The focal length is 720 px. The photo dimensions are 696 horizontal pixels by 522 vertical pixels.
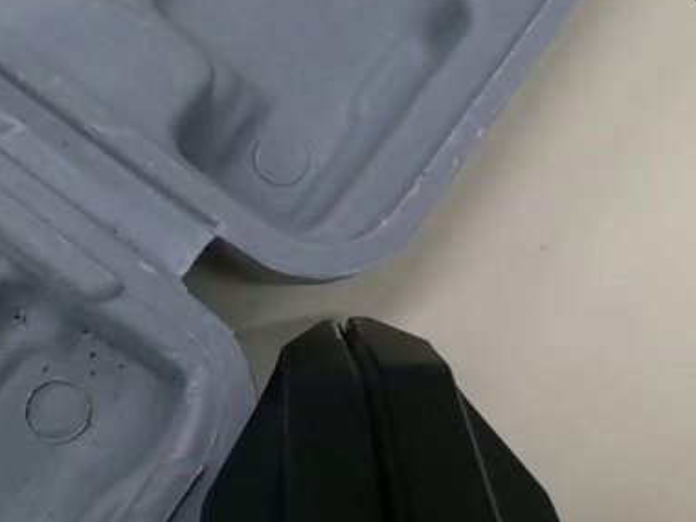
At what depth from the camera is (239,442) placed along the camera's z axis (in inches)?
2.89

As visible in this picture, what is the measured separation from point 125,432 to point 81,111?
41 mm

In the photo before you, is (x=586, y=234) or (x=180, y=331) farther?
(x=586, y=234)

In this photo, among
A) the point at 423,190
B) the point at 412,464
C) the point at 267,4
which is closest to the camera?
the point at 412,464

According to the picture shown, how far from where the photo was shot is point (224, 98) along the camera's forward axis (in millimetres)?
102

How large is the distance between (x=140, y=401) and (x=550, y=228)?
0.239 feet

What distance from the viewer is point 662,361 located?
12.5cm

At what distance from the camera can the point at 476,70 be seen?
0.306 ft

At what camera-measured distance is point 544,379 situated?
0.117 meters

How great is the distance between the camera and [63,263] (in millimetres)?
75

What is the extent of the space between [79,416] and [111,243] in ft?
0.091

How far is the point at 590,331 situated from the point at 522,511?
0.062 m

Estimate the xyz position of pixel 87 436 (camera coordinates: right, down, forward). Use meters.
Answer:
(-0.034, 0.023, 0.091)

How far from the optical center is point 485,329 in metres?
0.116

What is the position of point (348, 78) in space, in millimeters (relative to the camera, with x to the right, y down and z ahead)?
(0, -28, 110)

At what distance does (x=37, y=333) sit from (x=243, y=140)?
1.54 inches

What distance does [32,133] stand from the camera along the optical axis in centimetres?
7.9

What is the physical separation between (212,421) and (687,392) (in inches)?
3.45

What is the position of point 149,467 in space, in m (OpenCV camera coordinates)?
(-0.021, 0.022, 0.073)

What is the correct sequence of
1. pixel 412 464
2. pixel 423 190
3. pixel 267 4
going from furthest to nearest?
pixel 267 4
pixel 423 190
pixel 412 464

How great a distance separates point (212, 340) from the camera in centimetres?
7.7

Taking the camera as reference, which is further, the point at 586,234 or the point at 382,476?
the point at 586,234

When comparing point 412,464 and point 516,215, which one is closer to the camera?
point 412,464
